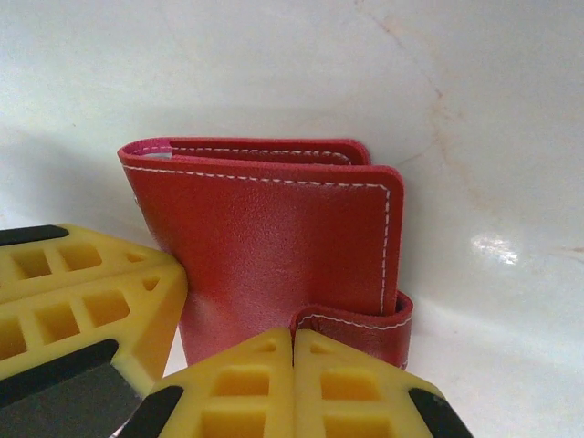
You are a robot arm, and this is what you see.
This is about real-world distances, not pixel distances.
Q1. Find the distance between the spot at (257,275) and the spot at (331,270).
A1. about 2.2 centimeters

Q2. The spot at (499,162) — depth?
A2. about 7.5 centimeters

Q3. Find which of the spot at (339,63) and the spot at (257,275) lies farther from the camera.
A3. the spot at (257,275)

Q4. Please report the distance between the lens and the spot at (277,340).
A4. about 8.2 centimeters

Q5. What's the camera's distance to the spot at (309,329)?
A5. about 8.8 centimeters

